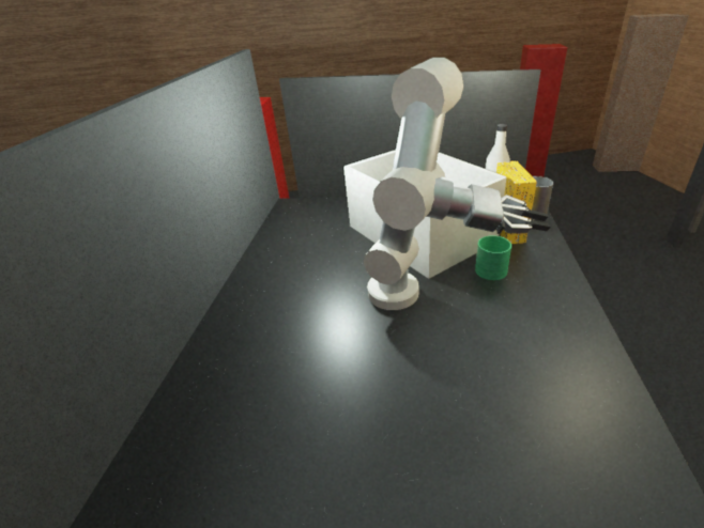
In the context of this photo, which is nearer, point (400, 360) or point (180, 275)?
point (400, 360)

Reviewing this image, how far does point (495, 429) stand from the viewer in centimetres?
77.1

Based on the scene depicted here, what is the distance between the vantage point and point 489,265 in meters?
1.111

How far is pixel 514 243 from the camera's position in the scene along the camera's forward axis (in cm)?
127.2

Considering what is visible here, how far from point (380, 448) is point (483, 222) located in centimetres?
45.8

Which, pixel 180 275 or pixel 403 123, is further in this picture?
pixel 180 275

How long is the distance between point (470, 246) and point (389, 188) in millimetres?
577

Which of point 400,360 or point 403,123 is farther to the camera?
point 400,360

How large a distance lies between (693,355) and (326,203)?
1.872 metres

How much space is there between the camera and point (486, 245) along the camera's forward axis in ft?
3.835

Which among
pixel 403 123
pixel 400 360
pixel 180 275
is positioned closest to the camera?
pixel 403 123

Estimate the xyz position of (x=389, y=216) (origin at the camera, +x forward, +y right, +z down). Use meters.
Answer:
(0.754, 0.072, -0.088)

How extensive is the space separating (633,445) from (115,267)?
0.999m

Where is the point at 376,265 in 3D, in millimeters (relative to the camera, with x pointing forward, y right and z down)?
(1020, 63, 2)

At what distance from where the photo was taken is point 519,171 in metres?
1.220

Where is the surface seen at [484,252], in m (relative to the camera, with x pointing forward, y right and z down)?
(1.102, 0.362, -0.032)

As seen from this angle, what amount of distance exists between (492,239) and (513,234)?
13.9cm

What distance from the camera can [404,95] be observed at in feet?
2.463

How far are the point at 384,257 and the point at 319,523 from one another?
1.800 ft

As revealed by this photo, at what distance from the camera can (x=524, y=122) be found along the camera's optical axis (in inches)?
66.16

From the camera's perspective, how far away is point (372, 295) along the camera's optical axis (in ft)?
3.537

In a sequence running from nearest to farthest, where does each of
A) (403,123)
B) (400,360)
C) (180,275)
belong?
(403,123) → (400,360) → (180,275)

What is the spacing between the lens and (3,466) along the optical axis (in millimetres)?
607
